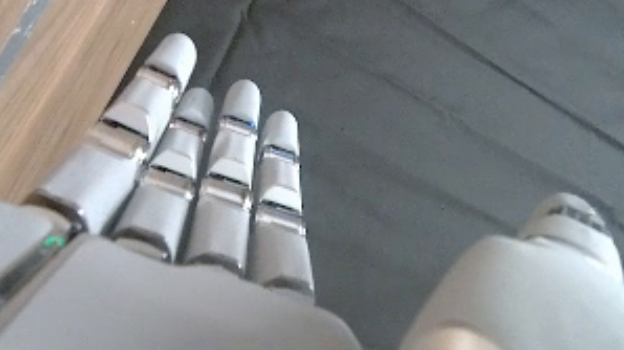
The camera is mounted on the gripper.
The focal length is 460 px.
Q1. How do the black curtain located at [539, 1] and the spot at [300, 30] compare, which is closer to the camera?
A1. the spot at [300, 30]

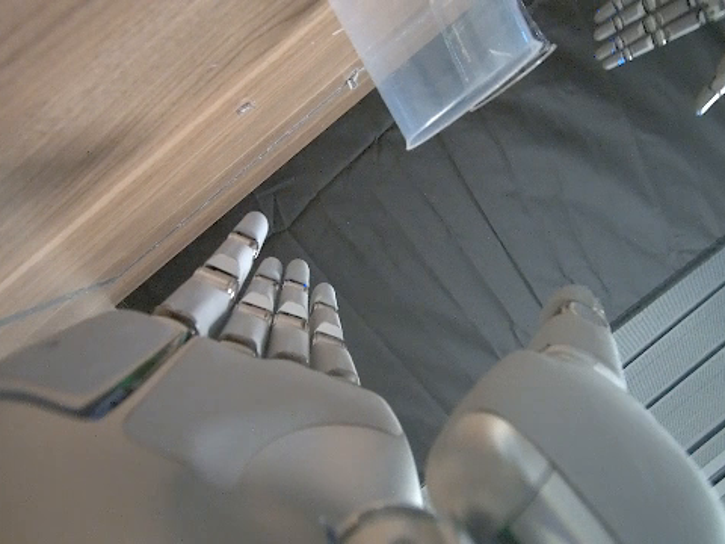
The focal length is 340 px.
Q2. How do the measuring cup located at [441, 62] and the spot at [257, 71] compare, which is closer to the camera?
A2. the measuring cup located at [441, 62]

